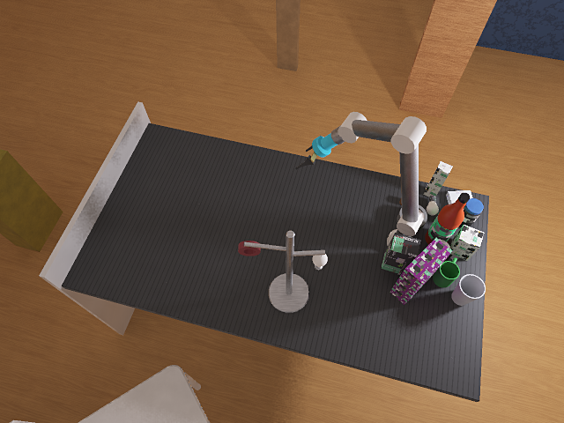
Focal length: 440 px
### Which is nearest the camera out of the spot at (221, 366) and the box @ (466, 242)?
box @ (466, 242)

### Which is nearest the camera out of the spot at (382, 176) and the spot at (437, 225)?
spot at (437, 225)

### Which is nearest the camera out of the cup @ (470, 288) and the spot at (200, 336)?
cup @ (470, 288)

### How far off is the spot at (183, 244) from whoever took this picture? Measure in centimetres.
160

